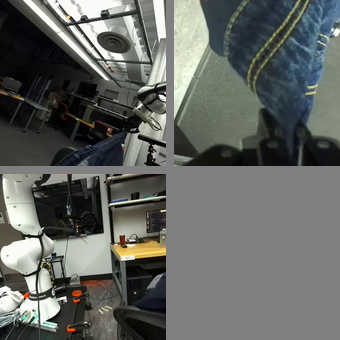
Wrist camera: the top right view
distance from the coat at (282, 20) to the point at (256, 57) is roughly 0.019 m
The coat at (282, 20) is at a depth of 0.142 m.
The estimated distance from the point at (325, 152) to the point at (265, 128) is 0.031 m.
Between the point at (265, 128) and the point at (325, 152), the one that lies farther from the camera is the point at (265, 128).
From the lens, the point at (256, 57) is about 0.145 m away.
